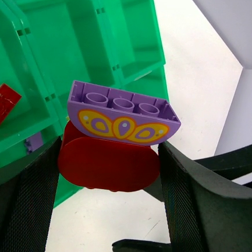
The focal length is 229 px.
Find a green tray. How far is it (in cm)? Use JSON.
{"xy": [128, 27], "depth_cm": 46.4}
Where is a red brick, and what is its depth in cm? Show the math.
Pixel: (109, 170)
Edge pixels: (61, 148), (155, 179)
Span in the image = √((155 - 61)² + (179 - 148)²) = 99 px
Real span ≈ 6.2 cm
Depth = focal length · real span / span in the image = 229 · 6.2 / 99 = 14.3 cm
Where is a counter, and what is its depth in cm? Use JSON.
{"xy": [199, 71], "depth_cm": 68.3}
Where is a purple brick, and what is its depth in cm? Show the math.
Pixel: (121, 115)
Edge pixels: (67, 105), (178, 128)
Span in the image = √((178 - 67)² + (128 - 105)²) = 113 px
Real span ≈ 6.1 cm
Depth = focal length · real span / span in the image = 229 · 6.1 / 113 = 12.4 cm
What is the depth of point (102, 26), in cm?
34.5
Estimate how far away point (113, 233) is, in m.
0.577
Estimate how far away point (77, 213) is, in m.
0.489
